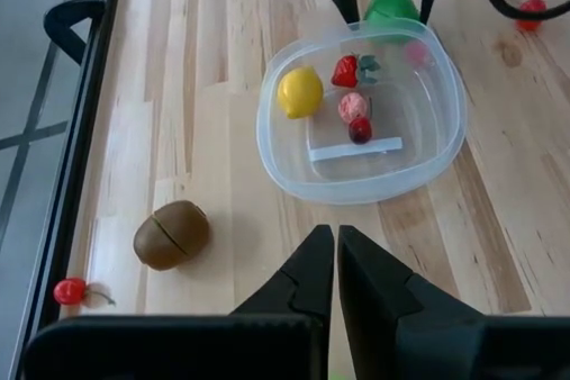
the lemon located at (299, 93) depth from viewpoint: 34.2 cm
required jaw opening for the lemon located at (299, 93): 4.5 cm
